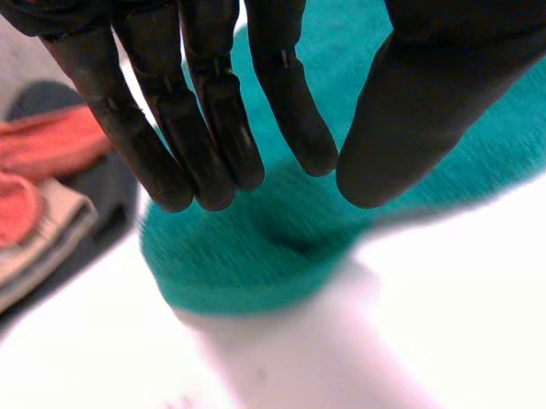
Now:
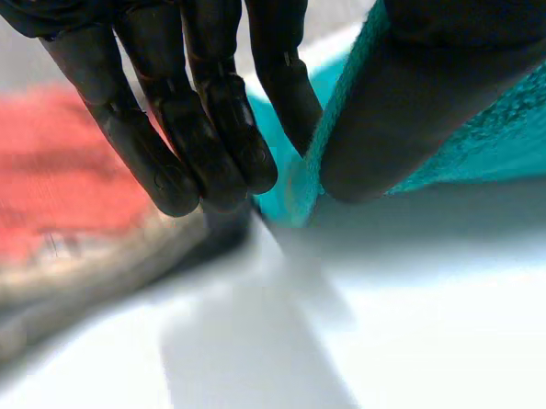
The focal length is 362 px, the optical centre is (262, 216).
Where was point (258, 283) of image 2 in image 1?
[139, 237]
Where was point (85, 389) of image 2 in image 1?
[15, 359]
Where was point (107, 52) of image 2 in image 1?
on the gripper
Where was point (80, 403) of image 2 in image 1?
[13, 370]
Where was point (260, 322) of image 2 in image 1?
[144, 265]
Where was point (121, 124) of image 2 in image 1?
on the gripper
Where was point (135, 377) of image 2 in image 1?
[54, 336]
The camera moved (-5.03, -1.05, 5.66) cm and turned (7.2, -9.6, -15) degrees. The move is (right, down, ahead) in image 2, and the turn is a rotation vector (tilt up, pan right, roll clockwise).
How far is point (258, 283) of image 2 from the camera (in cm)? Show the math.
Match in image 1: (139, 237)
Lens distortion: small
Without the rotation = (139, 237) rotated by (-7.2, 9.6, 15) degrees = (195, 257)
Shift in x = 195 - 258 = -63 px
Pixels from centre = 195 - 262 = -67 px
Depth = (focal length * move right - pixels from centre * move ahead) / shift = (362 * (-5.03) - (-67) * 5.66) / (-63) = (-1820.86 - (-379.22)) / (-63) = -1441.64 / (-63) = 22.9 cm
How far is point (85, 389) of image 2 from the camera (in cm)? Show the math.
Match in image 1: (15, 359)
Lens distortion: small
Without the rotation = (15, 359) rotated by (-7.2, 9.6, 15) degrees = (55, 337)
Shift in y = 337 - 389 = -52 px
Pixels from centre = 337 - 216 = 121 px
Depth = (focal length * move down - pixels from centre * move ahead) / shift = (362 * (-1.05) - 121 * 5.66) / (-52) = (-380.1 - 684.86) / (-52) = -1064.96 / (-52) = 20.5 cm
